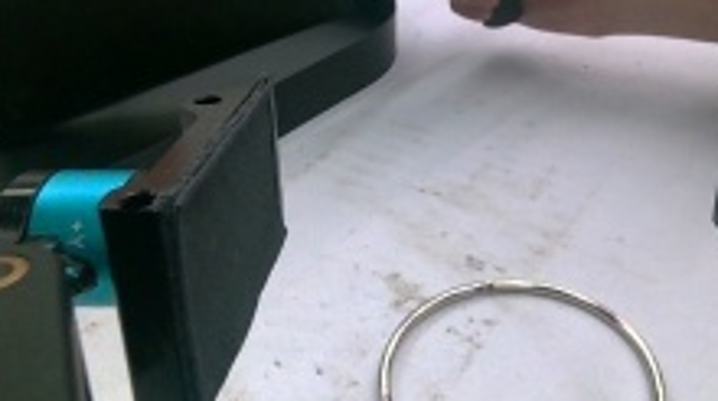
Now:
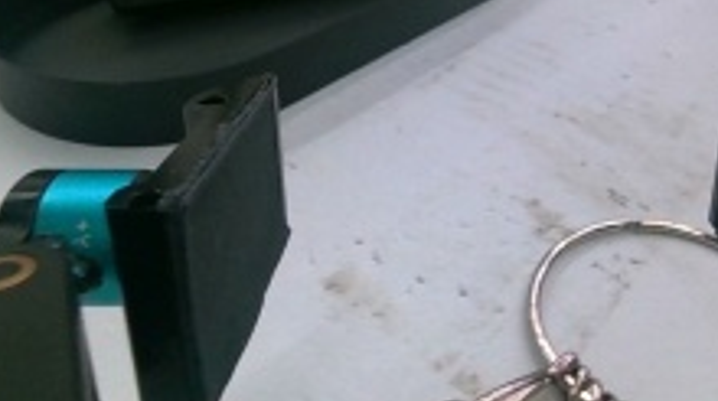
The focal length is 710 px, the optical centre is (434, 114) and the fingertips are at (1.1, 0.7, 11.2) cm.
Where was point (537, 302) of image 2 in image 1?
[389, 372]
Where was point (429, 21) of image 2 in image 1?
[307, 110]
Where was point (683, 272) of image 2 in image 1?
[534, 327]
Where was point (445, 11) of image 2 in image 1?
[323, 100]
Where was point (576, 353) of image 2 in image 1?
out of view
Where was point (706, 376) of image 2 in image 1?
out of view
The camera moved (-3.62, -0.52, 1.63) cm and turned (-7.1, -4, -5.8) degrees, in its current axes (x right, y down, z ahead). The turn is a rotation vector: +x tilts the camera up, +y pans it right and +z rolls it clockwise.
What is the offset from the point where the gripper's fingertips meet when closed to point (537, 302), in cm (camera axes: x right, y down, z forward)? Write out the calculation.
In image 1: (389, 372)
Lens distortion: small
With the camera's turn undone = (389, 372) rotated by (7.1, 4, 5.8) degrees = (419, 273)
Disparity in x = 419 - 537 = -118 px
Pixels from centre = 419 - 434 = -15 px
Depth = (focal length * move right - pixels from centre * move ahead) / disparity = (710 * (-3.62) - (-15) * 1.63) / (-118) = (-2570.2 - (-24.45)) / (-118) = -2545.75 / (-118) = 21.6 cm
Right of the camera = (x - centre x) * depth / focal length = (537 - 434) * 21.6 / 710 = 3.1 cm
Down from the camera = (y - centre y) * depth / focal length = (302 - 114) * 21.6 / 710 = 5.7 cm
From the fingertips = (right, down, depth) - fingertips = (3.1, 5.7, 21.6) - (1.1, 0.7, 11.2) = (2.0, 5.0, 10.4) cm
Between the fingers? no
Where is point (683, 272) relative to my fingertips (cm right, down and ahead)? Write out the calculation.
In image 1: (534, 327)
Lens distortion: small
With the camera's turn undone = (534, 327) rotated by (7.1, 4, 5.8) degrees = (564, 247)
Disparity in x = 564 - 683 = -119 px
Pixels from centre = 564 - 434 = 130 px
Depth = (focal length * move right - pixels from centre * move ahead) / disparity = (710 * (-3.62) - 130 * 1.63) / (-119) = (-2570.2 - 211.9) / (-119) = -2782.1 / (-119) = 23.4 cm
Right of the camera = (x - centre x) * depth / focal length = (683 - 434) * 23.4 / 710 = 8.2 cm
Down from the camera = (y - centre y) * depth / focal length = (272 - 114) * 23.4 / 710 = 5.2 cm
From the fingertips = (right, down, depth) - fingertips = (8.2, 5.2, 23.4) - (1.1, 0.7, 11.2) = (7.1, 4.5, 12.2) cm
Between the fingers? no
